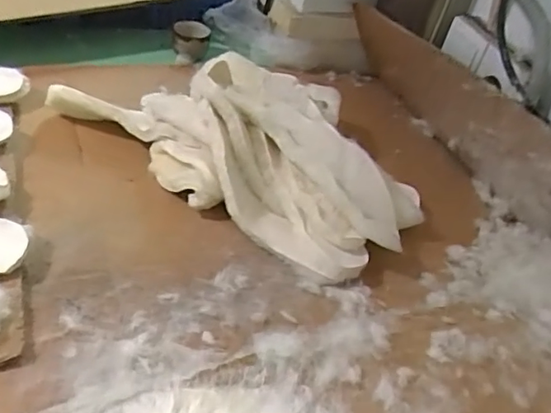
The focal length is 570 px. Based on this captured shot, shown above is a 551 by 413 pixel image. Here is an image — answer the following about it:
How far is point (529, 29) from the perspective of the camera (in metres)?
0.79

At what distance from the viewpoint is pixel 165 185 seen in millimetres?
683

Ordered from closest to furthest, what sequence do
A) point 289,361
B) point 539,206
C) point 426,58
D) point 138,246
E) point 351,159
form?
point 289,361, point 138,246, point 351,159, point 539,206, point 426,58

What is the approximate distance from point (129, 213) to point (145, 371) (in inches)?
8.26

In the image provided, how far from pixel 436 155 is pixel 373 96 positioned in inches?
6.57

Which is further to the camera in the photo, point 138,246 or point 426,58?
point 426,58

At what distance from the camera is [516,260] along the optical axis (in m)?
0.68

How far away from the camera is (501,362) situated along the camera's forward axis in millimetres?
515

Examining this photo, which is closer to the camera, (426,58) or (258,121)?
(258,121)

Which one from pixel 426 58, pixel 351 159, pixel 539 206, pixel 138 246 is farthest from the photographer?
pixel 426 58

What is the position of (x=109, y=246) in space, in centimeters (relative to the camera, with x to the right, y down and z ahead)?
(-17.9, 4.3, 61.1)

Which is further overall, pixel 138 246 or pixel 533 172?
pixel 533 172

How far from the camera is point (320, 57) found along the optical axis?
1.01 m

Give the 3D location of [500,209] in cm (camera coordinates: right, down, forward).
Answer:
(32.6, 0.5, 82.8)

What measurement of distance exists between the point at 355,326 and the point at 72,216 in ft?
1.13

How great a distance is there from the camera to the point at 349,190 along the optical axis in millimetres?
656

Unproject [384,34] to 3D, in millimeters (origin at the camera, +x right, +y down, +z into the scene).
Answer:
(179, -282, 933)

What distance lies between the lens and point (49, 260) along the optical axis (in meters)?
0.58

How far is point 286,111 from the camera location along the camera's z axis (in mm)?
706

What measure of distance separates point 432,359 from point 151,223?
33.2 cm

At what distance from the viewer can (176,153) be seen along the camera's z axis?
2.300 feet

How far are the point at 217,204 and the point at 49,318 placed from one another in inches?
9.13

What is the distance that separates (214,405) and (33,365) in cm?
16.8
